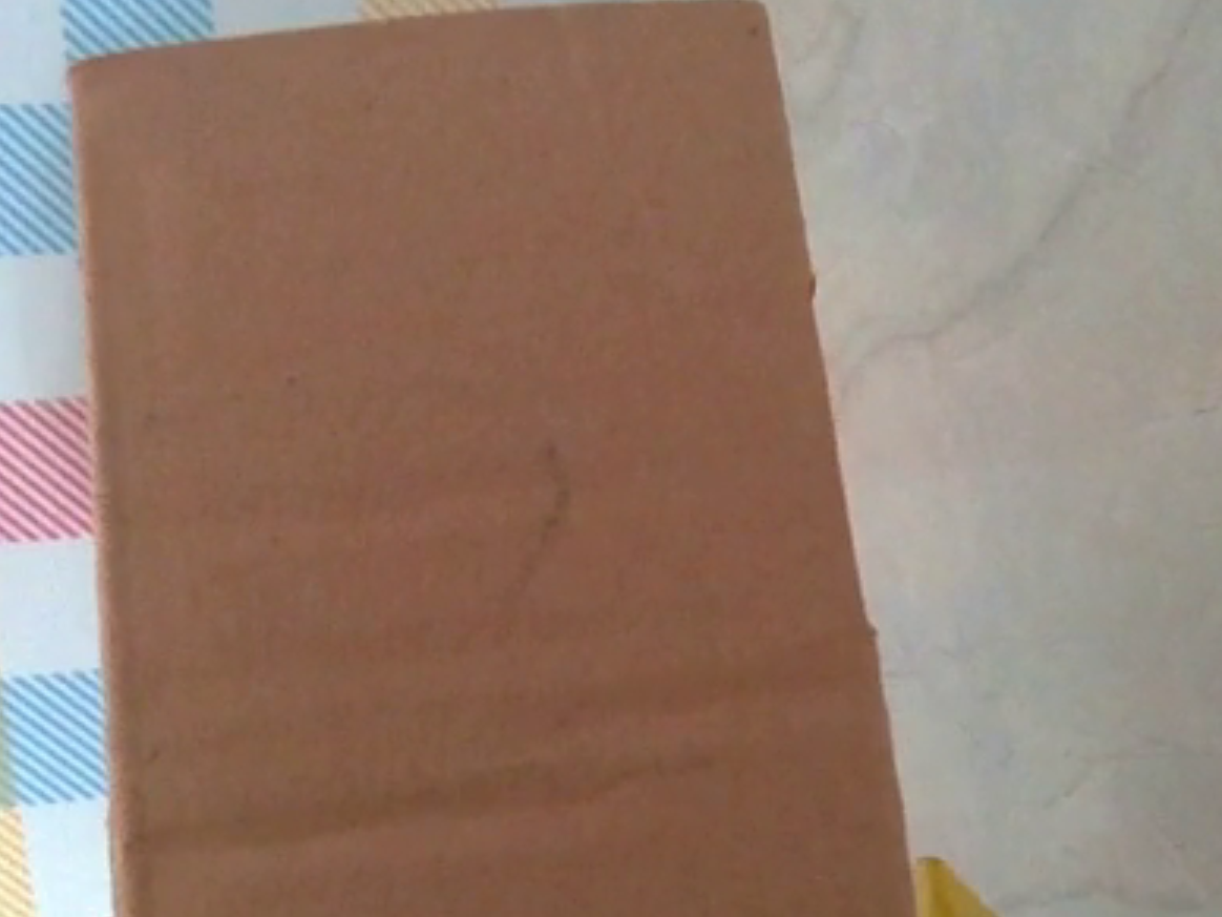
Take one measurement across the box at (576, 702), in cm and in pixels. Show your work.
True size ≈ 4.1 cm
Edges: (113, 751), (877, 671)
Apparent size = √((877 − 113)² + (751 − 671)²) = 768 px
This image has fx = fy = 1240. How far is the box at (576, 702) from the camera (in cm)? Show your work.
Distance = focal length × true size ÷ apparent size = 1240 × 4.1 ÷ 768 = 6.6 cm
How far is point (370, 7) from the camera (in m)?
0.762
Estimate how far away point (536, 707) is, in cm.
6.6
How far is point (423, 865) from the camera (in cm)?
6.5
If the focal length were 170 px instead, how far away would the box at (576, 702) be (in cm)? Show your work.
Distance = focal length × true size ÷ apparent size = 170 × 4.1 ÷ 768 = 0.9 cm
